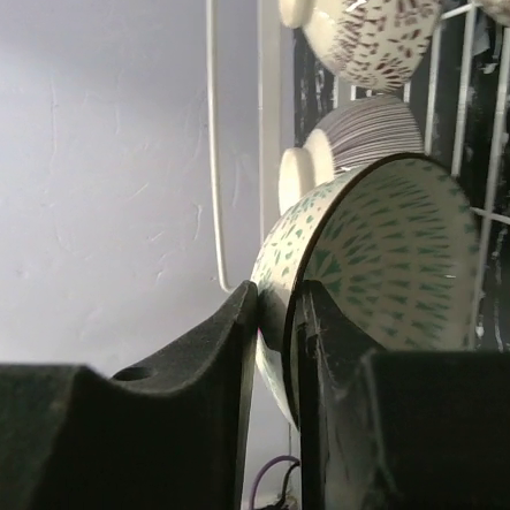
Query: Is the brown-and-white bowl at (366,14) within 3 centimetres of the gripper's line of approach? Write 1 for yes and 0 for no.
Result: 0
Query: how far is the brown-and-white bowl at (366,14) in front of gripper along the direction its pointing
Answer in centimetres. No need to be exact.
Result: Counting only the direction the gripper points, the brown-and-white bowl at (366,14) is ahead of the jaw tips by 13 centimetres.
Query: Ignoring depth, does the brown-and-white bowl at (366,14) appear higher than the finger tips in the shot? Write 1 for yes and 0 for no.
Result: 1.
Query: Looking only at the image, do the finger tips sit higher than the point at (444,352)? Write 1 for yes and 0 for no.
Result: 1.
